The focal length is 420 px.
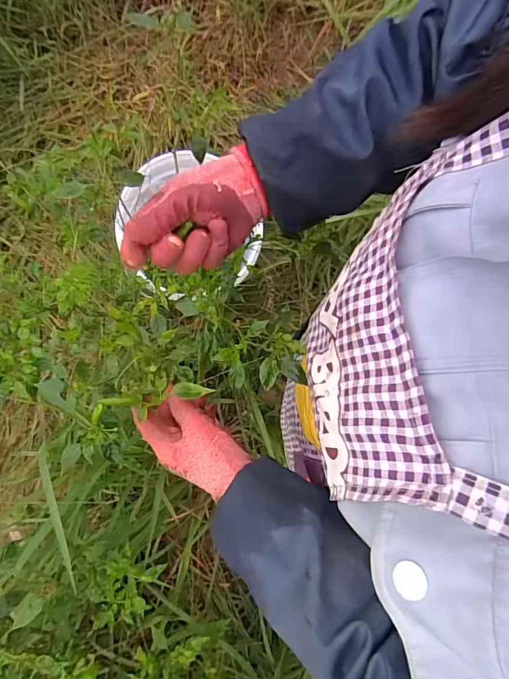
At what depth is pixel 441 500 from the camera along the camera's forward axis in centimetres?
18.0

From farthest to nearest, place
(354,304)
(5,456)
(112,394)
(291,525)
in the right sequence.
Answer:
(5,456) → (112,394) → (291,525) → (354,304)

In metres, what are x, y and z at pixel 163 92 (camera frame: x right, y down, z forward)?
(-0.249, -0.665, 1.151)

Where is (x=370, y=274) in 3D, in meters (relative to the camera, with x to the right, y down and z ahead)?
(0.065, -0.036, 0.244)

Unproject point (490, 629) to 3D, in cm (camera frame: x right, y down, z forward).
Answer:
(8.3, 10.3, 14.9)

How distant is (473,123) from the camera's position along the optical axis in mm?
227

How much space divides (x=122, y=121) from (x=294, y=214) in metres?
0.988

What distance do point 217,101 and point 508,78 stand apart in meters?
1.108

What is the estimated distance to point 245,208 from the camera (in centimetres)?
35.1

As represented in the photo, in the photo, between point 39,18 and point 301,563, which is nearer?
point 301,563

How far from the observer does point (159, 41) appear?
1183 millimetres

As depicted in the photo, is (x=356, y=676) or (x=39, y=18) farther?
(x=39, y=18)

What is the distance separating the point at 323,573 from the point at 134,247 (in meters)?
0.296

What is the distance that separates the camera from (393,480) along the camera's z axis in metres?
0.206

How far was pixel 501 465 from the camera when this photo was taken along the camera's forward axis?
0.576 ft

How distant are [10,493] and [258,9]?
1.495 metres

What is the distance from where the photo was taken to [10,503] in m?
1.027

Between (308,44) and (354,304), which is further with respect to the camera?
(308,44)

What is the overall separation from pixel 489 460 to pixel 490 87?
0.591 feet

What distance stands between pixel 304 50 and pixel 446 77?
119.1 centimetres

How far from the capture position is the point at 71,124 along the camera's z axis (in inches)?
45.78

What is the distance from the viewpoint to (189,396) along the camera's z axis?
1.271 ft

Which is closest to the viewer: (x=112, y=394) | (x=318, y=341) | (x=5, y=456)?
(x=318, y=341)
